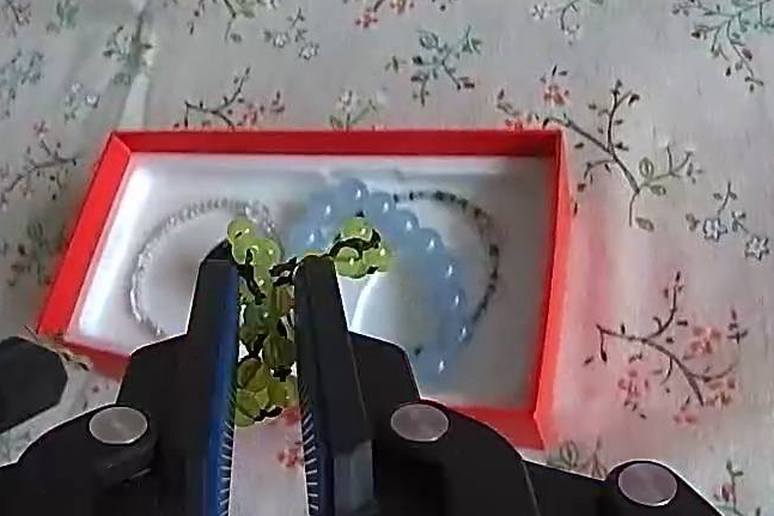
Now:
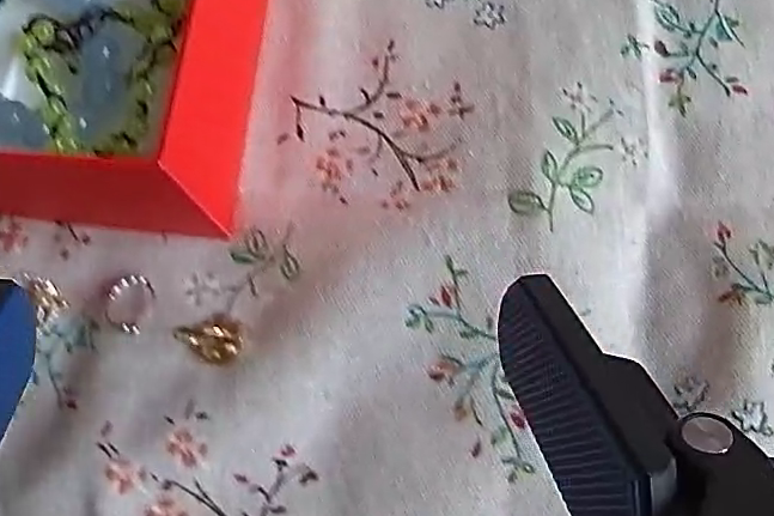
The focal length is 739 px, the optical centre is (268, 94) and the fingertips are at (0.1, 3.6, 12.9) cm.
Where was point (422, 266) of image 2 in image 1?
[708, 469]
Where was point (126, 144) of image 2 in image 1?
[490, 389]
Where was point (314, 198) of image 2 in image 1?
[617, 414]
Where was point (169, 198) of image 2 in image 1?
[519, 429]
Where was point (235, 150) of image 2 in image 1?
[552, 374]
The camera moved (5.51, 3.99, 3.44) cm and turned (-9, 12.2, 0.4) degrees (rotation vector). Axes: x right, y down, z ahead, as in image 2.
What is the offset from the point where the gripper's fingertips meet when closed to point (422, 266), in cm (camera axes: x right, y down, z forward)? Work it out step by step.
Same point in image 1: (708, 469)
Lens distortion: too large to triangulate
Depth ≈ 18.5 cm
Right of the camera ≈ 4.0 cm
Down from the camera ≈ 4.4 cm
From the fingertips = (right, down, depth) - fingertips = (4.0, 4.4, 18.5) - (0.1, 3.6, 12.9) = (3.9, 0.8, 5.6) cm
Between the fingers? no
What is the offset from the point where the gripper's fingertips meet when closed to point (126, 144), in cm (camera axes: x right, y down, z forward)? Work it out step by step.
Same point in image 1: (490, 389)
Lens distortion: too large to triangulate
Depth ≈ 17.7 cm
Right of the camera = (x - centre x) · depth / focal length = (126 - 268) · 17.7 / 739 = -3.4 cm
Down from the camera = (y - centre y) · depth / focal length = (144 - 94) · 17.7 / 739 = 1.2 cm
From the fingertips = (right, down, depth) - fingertips = (-3.4, 1.2, 17.7) - (0.1, 3.6, 12.9) = (-3.5, -2.4, 4.8) cm
Between the fingers? no
